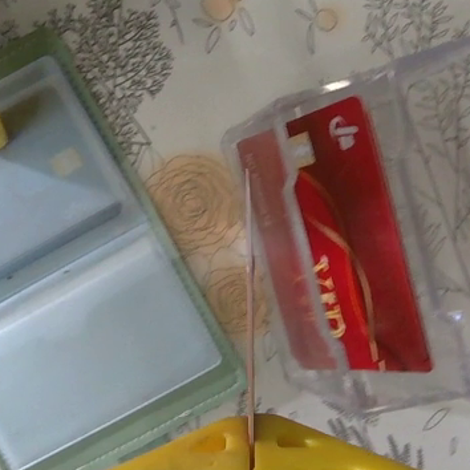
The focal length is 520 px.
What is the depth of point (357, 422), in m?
0.211
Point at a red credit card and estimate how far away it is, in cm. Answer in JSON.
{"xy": [341, 159], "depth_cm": 16.4}
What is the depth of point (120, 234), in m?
0.197
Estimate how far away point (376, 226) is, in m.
0.161
